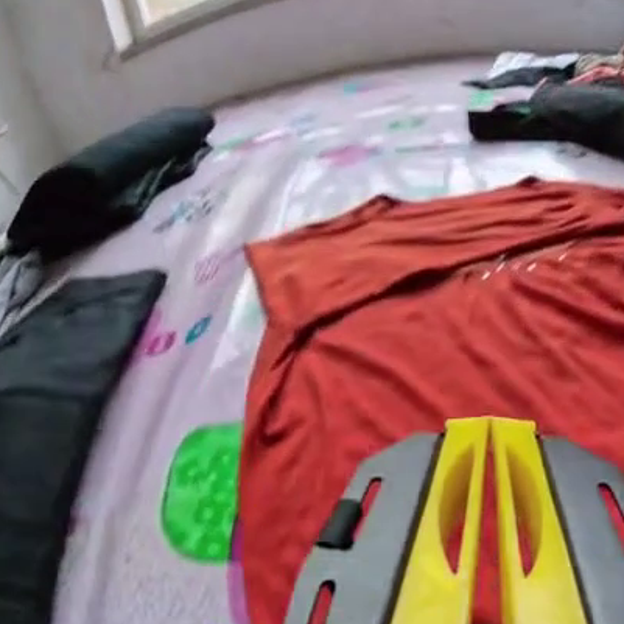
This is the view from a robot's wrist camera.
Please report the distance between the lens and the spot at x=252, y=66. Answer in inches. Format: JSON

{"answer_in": 102.2}

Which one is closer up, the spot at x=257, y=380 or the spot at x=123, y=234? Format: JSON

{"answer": "spot at x=257, y=380"}

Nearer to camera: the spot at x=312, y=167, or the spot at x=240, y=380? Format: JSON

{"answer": "spot at x=240, y=380"}

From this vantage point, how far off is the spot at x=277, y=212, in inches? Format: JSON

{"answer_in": 38.5}

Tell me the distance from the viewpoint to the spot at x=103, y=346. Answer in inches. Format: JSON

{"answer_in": 26.6}

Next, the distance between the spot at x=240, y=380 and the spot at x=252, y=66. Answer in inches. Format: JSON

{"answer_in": 102.3}

